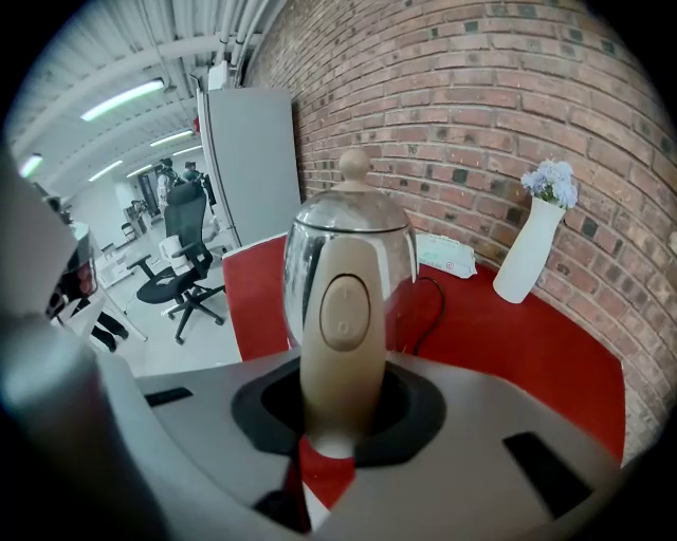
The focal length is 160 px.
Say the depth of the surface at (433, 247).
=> about 15.3 in
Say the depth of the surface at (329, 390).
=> about 2.5 in
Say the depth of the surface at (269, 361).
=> about 2.9 in
